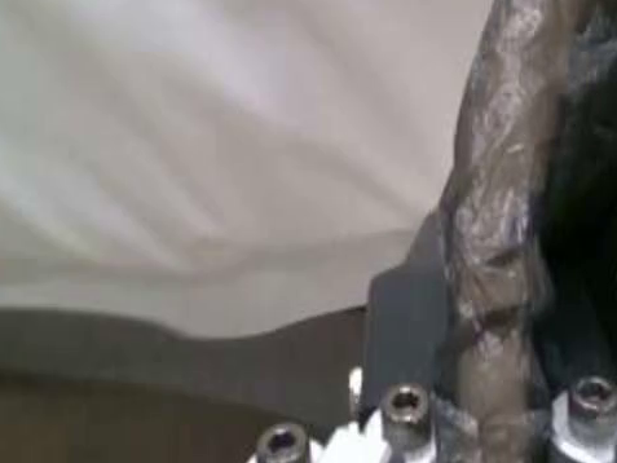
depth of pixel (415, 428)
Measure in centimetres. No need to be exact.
10 centimetres
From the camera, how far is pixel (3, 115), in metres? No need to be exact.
0.30 metres
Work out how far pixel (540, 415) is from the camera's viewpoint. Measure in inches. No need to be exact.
4 inches
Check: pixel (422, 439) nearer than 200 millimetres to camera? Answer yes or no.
yes
